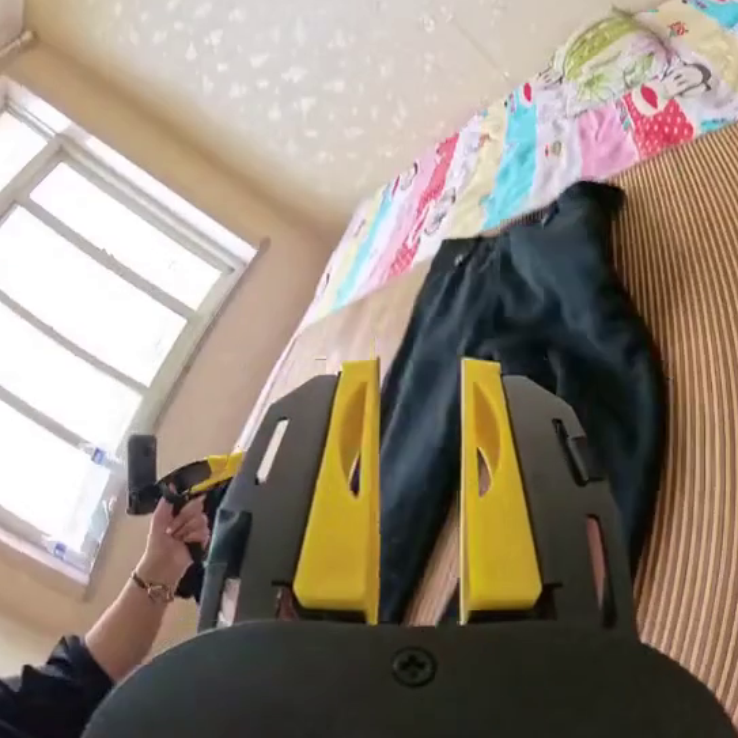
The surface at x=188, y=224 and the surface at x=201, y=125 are 0.50 metres apart.
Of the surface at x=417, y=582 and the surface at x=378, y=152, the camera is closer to the surface at x=417, y=582.
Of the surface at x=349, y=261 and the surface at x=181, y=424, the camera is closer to the surface at x=349, y=261.
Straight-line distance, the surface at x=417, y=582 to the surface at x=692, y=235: 0.49 metres.
